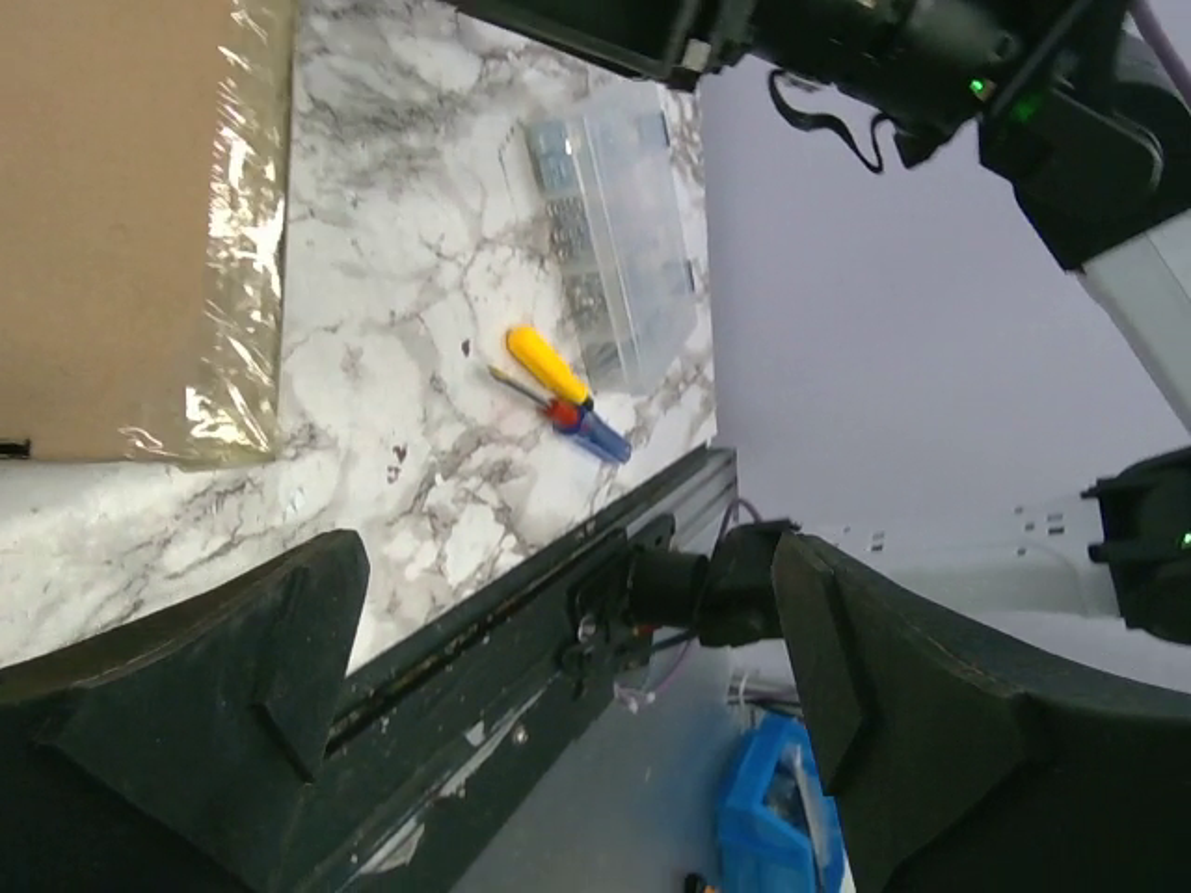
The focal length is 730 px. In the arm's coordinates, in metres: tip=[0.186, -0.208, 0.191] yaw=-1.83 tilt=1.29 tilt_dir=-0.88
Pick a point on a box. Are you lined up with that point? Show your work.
Box: at (146, 106)
Going straight down, the gripper lands at: (71, 521)
Gap right in the image ≈ -0.019 m, ignoring height (the point only appears right of the landing spot because of the viewpoint)
Gap up in the image ≈ 0.109 m
Image right, in the arm's axes = (cos(yaw), sin(yaw)) = (cos(-1.83), sin(-1.83)) = (-0.256, -0.967)
Image up, in the arm's axes = (-sin(yaw), cos(yaw)) = (0.967, -0.256)
Move = gap right * image right + gap up * image up = -0.019 * (-0.256, -0.967) + 0.109 * (0.967, -0.256) = (0.110, -0.010) m
Goal = tip + move = (0.186, -0.208) + (0.110, -0.010) = (0.296, -0.218) m
Distance to move = sqrt(0.110^2 + (-0.010)^2) = 0.110 m
Lined up (within 0.02 m)? 0.110 >= 0.02, so no
